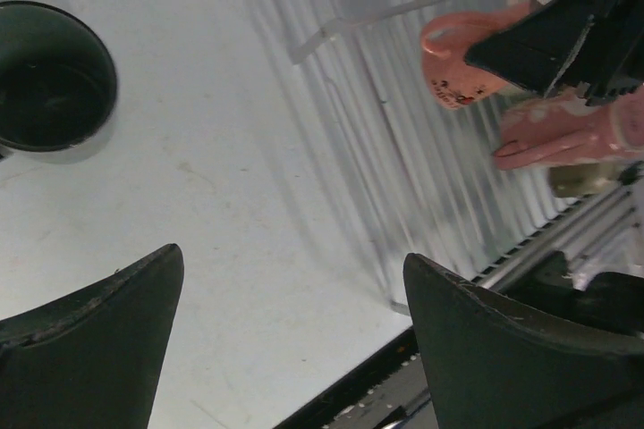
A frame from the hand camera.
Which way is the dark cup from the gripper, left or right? Left.
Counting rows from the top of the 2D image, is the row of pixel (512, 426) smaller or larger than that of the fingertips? Larger.
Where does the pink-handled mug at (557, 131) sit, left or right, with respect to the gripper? Right.
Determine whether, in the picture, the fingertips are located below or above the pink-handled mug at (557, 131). Below.
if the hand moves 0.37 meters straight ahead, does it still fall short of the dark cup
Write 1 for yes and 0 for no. 0
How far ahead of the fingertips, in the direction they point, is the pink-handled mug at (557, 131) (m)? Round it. About 0.24 meters.
